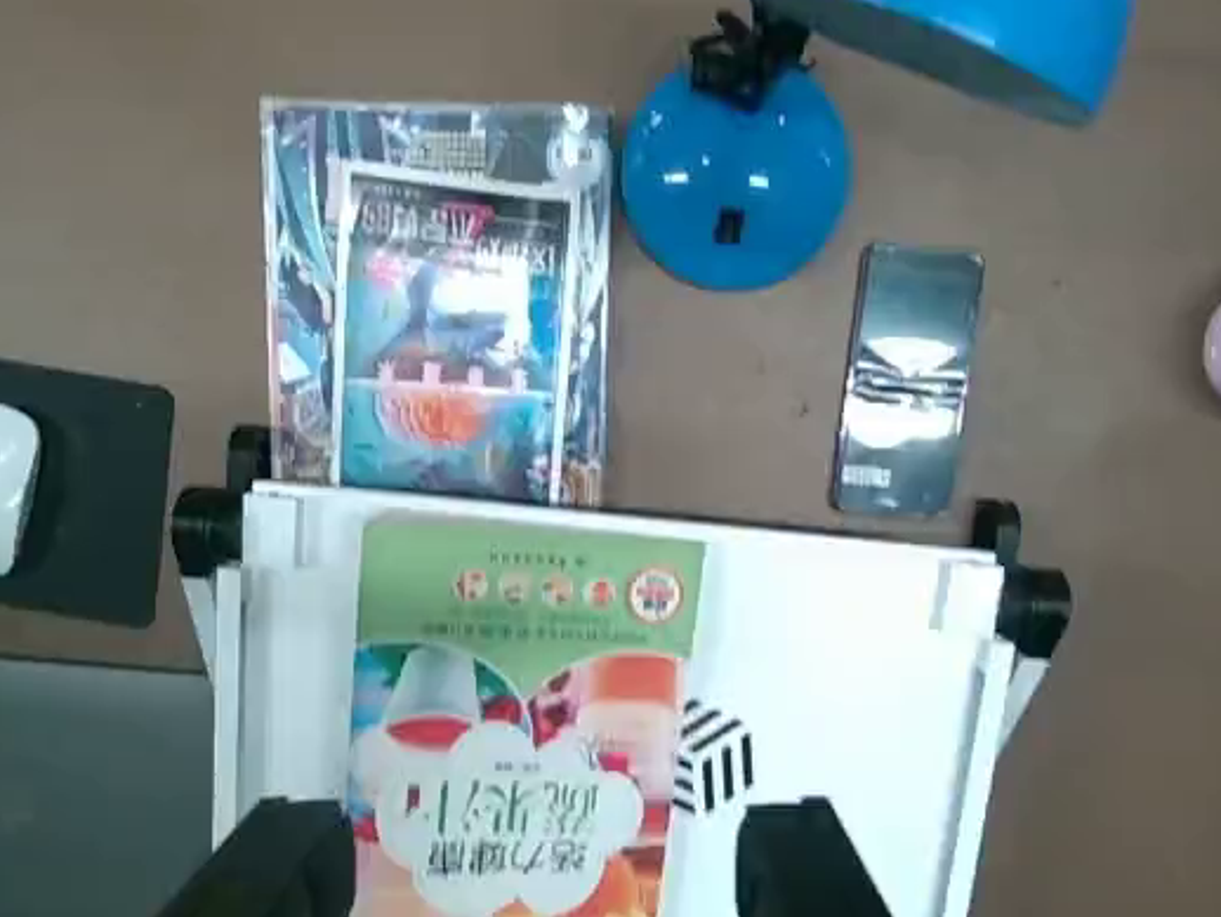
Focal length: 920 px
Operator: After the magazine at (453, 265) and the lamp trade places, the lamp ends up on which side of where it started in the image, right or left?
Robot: left
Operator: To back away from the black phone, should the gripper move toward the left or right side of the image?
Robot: left
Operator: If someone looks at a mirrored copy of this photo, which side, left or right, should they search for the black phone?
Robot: left
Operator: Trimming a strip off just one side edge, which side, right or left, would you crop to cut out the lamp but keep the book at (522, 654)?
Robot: right
